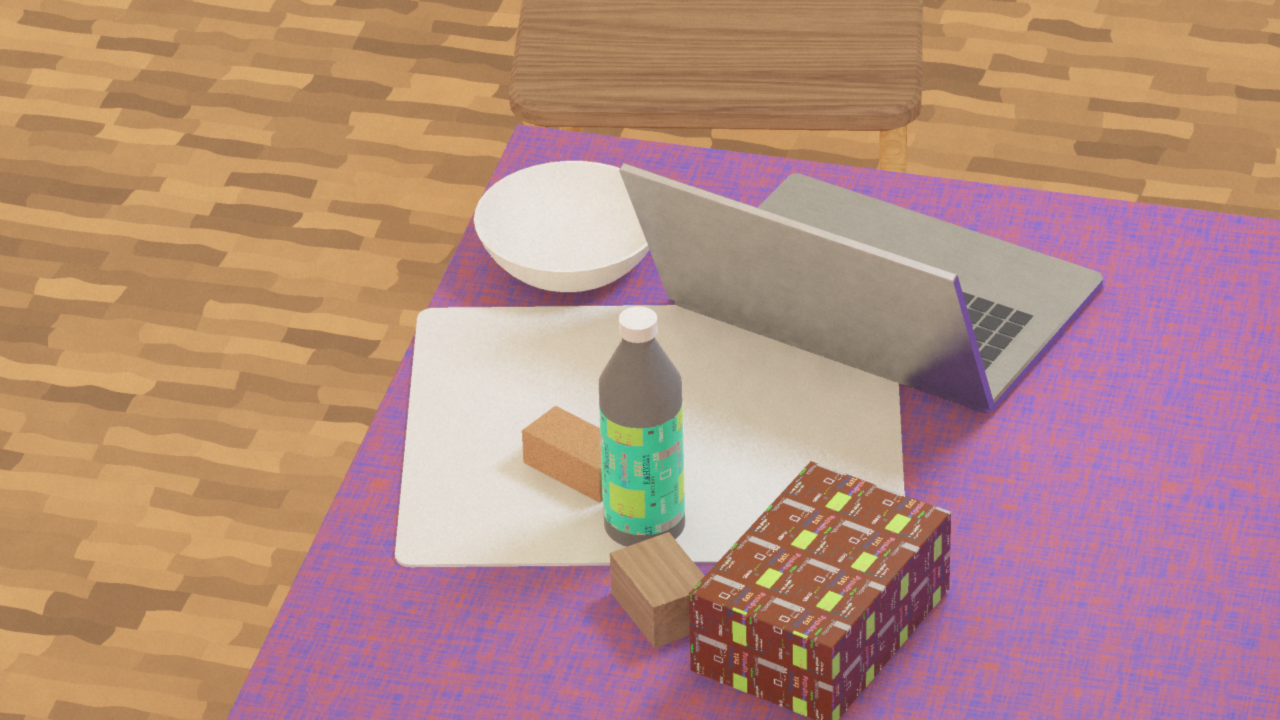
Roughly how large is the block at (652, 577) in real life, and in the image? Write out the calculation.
Actual size ≈ 8.2 cm
Edge pixels: (628, 546), (689, 624)
Size in pixels = √((689 − 628)² + (624 − 546)²) = 99 px
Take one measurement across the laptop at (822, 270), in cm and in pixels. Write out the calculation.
Actual size ≈ 37.6 cm
Edge pixels: (634, 208), (1050, 345)
Size in pixels = √((1050 − 634)² + (345 − 208)²) = 438 px
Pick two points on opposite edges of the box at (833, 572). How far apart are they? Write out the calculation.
Actual size ≈ 20.7 cm
Edge pixels: (736, 688), (901, 494)
Size in pixels = √((901 − 736)² + (688 − 494)²) = 255 px
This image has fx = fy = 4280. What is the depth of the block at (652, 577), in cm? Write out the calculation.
Distance = focal length × actual size ÷ size in pixels = 4280 × 8.2 ÷ 99 = 354.5 cm
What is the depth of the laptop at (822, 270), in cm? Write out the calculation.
Distance = focal length × actual size ÷ size in pixels = 4280 × 37.6 ÷ 438 = 367.4 cm
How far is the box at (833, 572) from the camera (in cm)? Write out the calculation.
Distance = focal length × actual size ÷ size in pixels = 4280 × 20.7 ÷ 255 = 347.4 cm
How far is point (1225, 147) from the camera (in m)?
5.24
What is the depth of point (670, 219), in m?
3.60
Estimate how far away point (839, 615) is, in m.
3.28
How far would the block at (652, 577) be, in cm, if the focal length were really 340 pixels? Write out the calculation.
Distance = focal length × actual size ÷ size in pixels = 340 × 8.2 ÷ 99 = 28.2 cm
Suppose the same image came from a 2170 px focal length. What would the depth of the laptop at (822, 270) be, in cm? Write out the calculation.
Distance = focal length × actual size ÷ size in pixels = 2170 × 37.6 ÷ 438 = 186.3 cm
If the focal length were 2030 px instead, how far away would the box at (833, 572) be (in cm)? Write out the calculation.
Distance = focal length × actual size ÷ size in pixels = 2030 × 20.7 ÷ 255 = 164.8 cm
